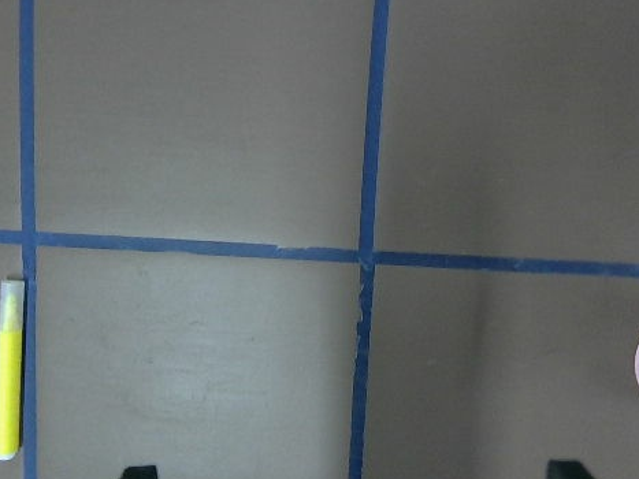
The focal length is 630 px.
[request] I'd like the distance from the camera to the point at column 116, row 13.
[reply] 428 millimetres
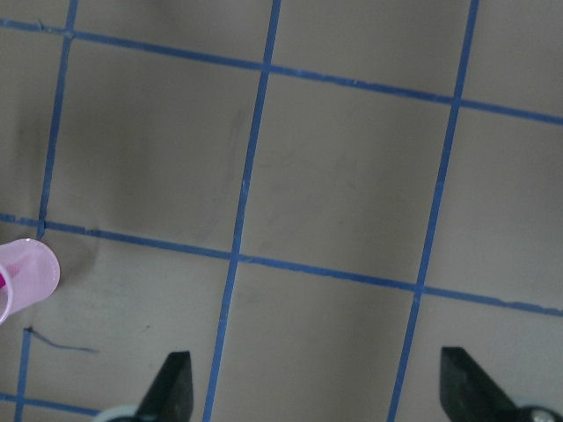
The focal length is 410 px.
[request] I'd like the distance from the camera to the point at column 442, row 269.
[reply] 519 millimetres
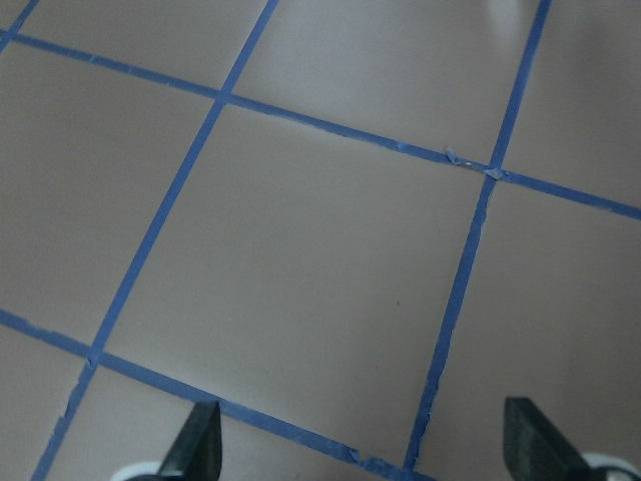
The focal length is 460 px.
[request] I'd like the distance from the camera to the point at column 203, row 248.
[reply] 374 millimetres
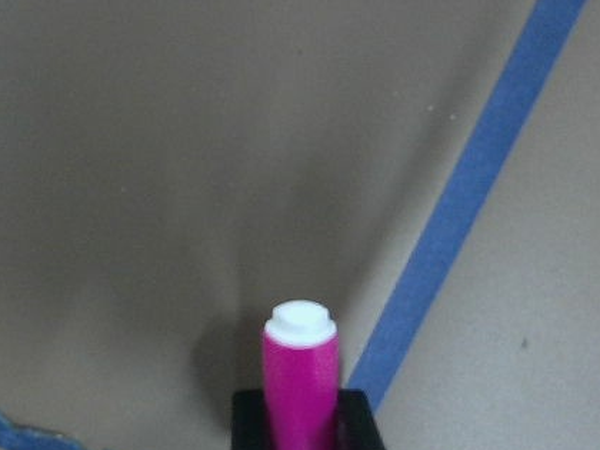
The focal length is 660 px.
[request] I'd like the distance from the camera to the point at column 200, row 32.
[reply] 143 millimetres
